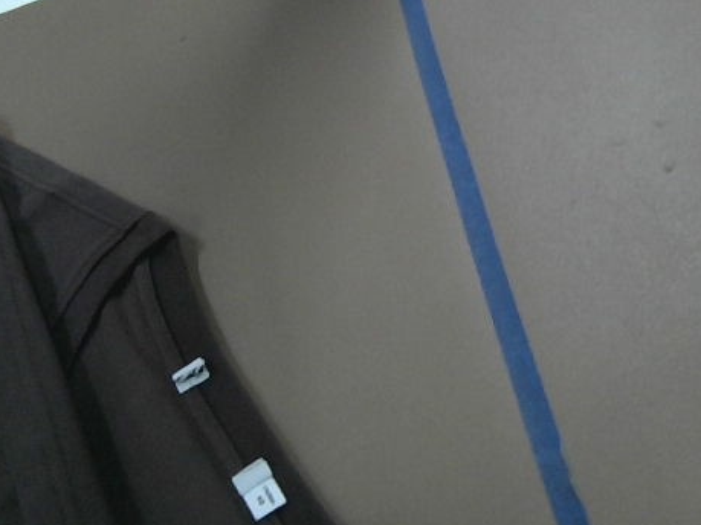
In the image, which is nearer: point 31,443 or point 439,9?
point 31,443

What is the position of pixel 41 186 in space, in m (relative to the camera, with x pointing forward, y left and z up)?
(0.338, 0.145, 0.035)

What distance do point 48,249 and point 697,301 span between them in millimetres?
268

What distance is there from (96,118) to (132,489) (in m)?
0.184

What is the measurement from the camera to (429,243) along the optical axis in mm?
274

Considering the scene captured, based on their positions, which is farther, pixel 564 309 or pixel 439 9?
pixel 439 9

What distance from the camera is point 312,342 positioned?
26.8 cm

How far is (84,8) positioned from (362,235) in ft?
0.732

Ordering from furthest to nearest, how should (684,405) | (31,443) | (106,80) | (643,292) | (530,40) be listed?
(106,80) → (530,40) → (31,443) → (643,292) → (684,405)

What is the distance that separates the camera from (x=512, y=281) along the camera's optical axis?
0.259 metres

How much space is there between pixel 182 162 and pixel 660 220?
204 mm

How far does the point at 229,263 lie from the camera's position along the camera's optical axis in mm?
294

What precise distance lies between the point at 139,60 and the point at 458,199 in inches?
7.31

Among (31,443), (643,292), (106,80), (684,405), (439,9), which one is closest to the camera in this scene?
(684,405)

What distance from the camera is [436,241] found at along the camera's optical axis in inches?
10.78

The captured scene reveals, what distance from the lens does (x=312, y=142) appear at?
31.1 cm

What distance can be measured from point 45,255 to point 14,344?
0.150 ft

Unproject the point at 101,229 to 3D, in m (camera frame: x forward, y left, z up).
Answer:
(0.317, 0.110, 0.014)

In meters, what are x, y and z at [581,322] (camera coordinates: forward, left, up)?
(0.245, -0.081, -0.021)

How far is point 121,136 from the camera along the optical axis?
13.47 inches

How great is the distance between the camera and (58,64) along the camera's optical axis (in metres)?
0.377

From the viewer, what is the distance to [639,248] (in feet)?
0.826

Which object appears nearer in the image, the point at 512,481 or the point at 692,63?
the point at 512,481
